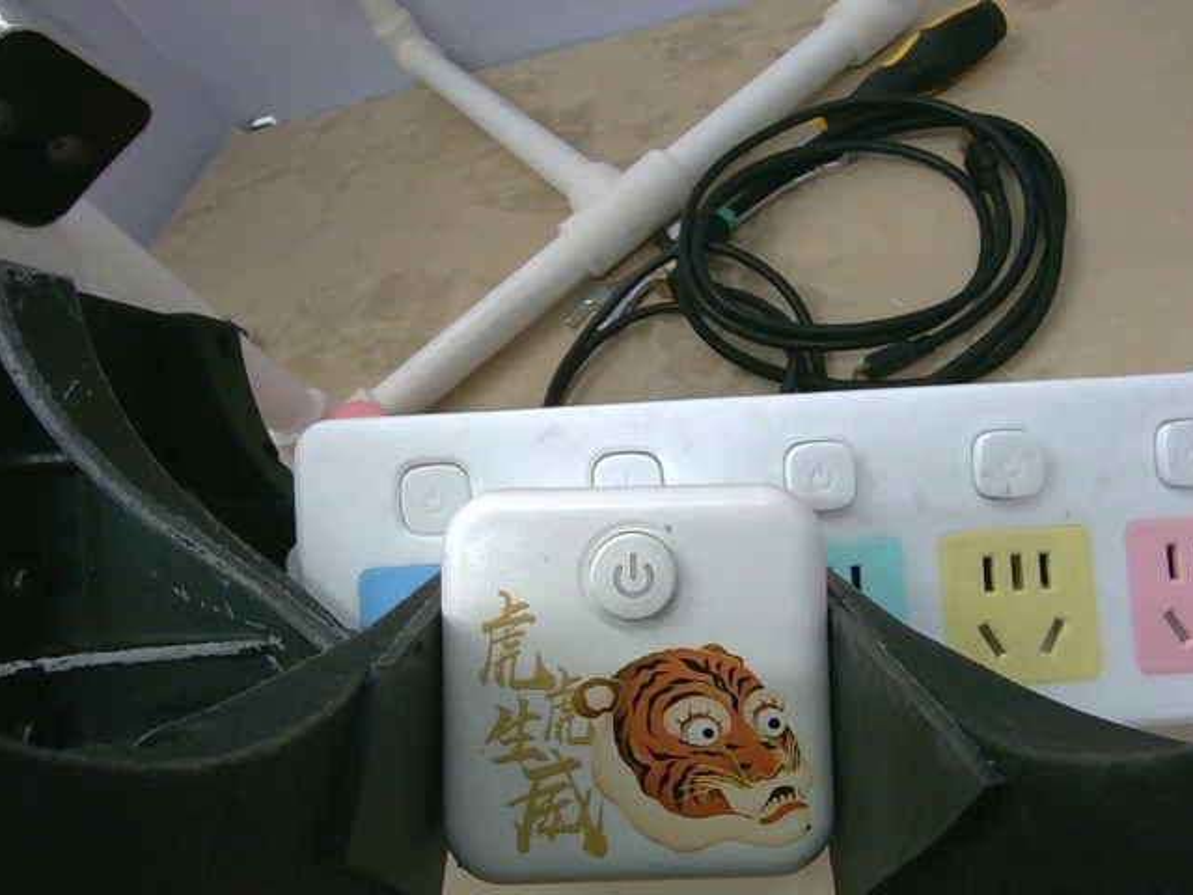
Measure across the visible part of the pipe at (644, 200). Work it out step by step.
Real size ≈ 3.1 cm
Edge pixels: (624, 174), (662, 223)
Size in pixels = √((662 − 624)² + (223 − 174)²) = 62 px
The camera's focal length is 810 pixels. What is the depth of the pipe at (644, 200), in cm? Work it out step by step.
Distance = focal length × real size ÷ size in pixels = 810 × 3.1 ÷ 62 = 40.5 cm
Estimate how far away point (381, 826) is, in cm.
9.9
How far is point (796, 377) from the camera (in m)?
0.322
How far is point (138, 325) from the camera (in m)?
0.199
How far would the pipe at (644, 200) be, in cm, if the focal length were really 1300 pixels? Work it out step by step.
Distance = focal length × real size ÷ size in pixels = 1300 × 3.1 ÷ 62 = 65.0 cm
